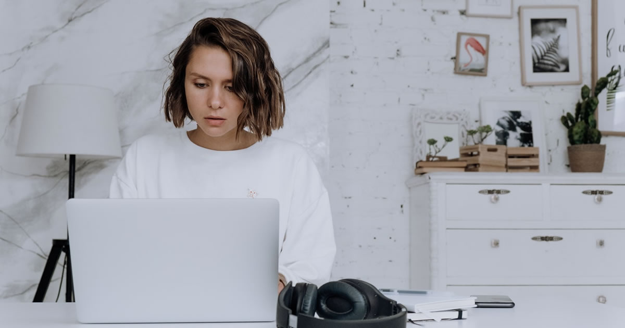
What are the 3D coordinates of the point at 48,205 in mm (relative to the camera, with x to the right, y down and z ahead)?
(-1243, 198, 2604)

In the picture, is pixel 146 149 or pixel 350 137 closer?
pixel 146 149

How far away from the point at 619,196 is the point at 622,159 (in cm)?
70

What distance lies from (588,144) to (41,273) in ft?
8.93

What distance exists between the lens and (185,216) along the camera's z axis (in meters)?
0.86

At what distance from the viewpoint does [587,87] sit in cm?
286

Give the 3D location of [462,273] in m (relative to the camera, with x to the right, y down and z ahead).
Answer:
(0.66, 0.48, 2.41)

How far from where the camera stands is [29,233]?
2607 mm

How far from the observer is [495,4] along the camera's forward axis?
3.07m

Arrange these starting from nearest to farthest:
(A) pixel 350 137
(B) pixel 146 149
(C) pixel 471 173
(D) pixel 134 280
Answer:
1. (D) pixel 134 280
2. (B) pixel 146 149
3. (C) pixel 471 173
4. (A) pixel 350 137

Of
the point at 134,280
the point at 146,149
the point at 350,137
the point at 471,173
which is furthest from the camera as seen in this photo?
the point at 350,137

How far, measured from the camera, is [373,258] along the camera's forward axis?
117 inches

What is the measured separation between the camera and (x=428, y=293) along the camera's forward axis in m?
1.13

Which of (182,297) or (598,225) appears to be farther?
(598,225)

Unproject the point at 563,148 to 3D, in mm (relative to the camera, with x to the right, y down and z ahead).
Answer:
(1388, -85, 3053)

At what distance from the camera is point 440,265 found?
2.41 m

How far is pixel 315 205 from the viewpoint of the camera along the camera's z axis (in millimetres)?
1513

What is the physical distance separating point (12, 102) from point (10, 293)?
35.2 inches

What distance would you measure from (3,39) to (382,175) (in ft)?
6.54

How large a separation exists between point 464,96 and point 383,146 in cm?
53

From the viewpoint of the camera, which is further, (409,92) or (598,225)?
(409,92)

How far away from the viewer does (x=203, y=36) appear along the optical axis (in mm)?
1487

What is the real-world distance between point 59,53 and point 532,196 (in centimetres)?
228
